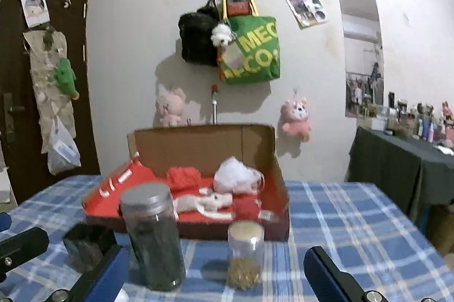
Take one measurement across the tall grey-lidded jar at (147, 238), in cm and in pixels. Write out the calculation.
Physical size ≈ 5.4 cm
Endpoints: (130, 242), (178, 232)
Apparent size = √((178 − 130)² + (242 − 232)²) = 49 px
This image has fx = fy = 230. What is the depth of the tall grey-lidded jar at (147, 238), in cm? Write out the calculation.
Depth = focal length × physical size ÷ apparent size = 230 × 5.4 ÷ 49 = 25.3 cm
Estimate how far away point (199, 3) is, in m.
1.089
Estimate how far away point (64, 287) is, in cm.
24.9
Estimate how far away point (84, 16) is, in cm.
115.4
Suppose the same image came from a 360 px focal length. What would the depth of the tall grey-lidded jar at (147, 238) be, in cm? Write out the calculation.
Depth = focal length × physical size ÷ apparent size = 360 × 5.4 ÷ 49 = 39.7 cm
